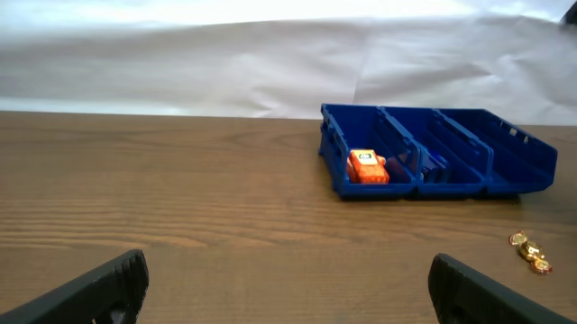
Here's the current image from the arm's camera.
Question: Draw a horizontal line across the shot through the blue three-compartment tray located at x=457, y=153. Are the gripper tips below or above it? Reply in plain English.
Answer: The gripper tips appear below the blue three-compartment tray located at x=457, y=153 in the shot.

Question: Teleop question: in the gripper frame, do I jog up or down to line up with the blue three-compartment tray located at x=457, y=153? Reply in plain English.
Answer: To aim directly at the blue three-compartment tray located at x=457, y=153, the end effector must shift, in its own frame, down.

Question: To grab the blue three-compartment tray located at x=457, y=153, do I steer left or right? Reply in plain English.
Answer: The lateral correction needed for the blue three-compartment tray is to the right.

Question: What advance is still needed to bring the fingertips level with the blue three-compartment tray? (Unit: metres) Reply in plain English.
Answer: The approach-axis offset between the TCP and the blue three-compartment tray is 0.339 metres.

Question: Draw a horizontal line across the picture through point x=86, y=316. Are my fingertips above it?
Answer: Yes.

